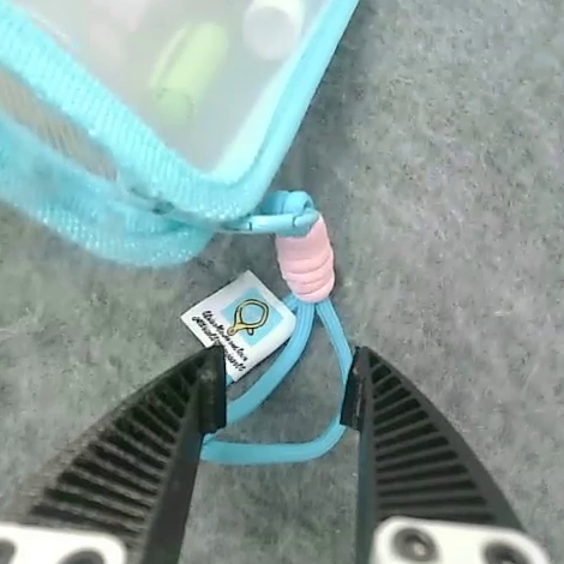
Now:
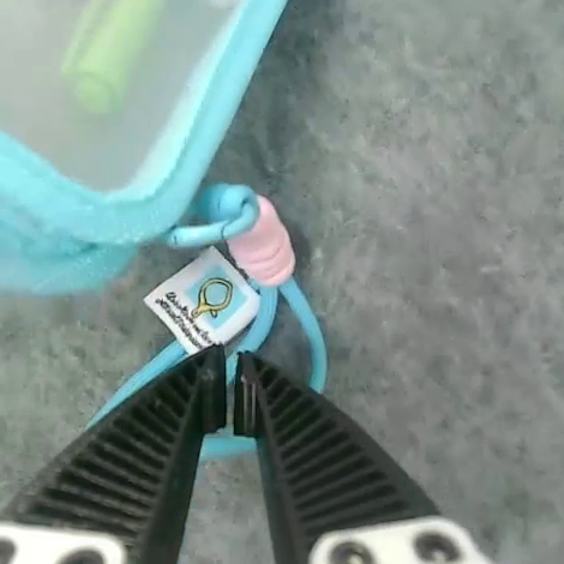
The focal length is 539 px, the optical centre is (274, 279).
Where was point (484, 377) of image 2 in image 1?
[502, 415]
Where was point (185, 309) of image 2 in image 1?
[221, 327]
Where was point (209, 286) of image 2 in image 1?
[245, 306]
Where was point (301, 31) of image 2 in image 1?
[330, 95]
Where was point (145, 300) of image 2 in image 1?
[182, 318]
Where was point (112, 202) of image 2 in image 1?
[204, 178]
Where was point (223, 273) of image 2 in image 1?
[259, 295]
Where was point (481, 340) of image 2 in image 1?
[498, 378]
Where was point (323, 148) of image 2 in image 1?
[349, 193]
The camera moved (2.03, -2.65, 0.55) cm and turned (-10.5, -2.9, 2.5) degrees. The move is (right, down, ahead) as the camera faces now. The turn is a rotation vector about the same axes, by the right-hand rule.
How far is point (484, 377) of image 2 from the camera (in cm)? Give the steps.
Same point in image 1: (502, 415)
Lens distortion: small
Corrected for the turn = (502, 415) rotated by (10.5, 2.9, -2.5) degrees = (532, 305)
Disparity in y = 305 - 377 = -72 px
Pixels from centre = 305 - 279 = 26 px
Depth = (focal length · move down - pixels from centre · move ahead) / disparity = (539 · (-2.65) - 26 · 0.55) / (-72) = (-1428.35 - 14.3) / (-72) = -1442.65 / (-72) = 20.0 cm
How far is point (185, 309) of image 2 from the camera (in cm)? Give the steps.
Same point in image 1: (221, 327)
Lens distortion: small
Corrected for the turn = (221, 327) rotated by (10.5, 2.9, -2.5) degrees = (248, 230)
Disparity in y = 230 - 309 = -79 px
Pixels from centre = 230 - 279 = -49 px
Depth = (focal length · move down - pixels from centre · move ahead) / disparity = (539 · (-2.65) - (-49) · 0.55) / (-79) = (-1428.35 - (-26.95)) / (-79) = -1401.4 / (-79) = 17.7 cm
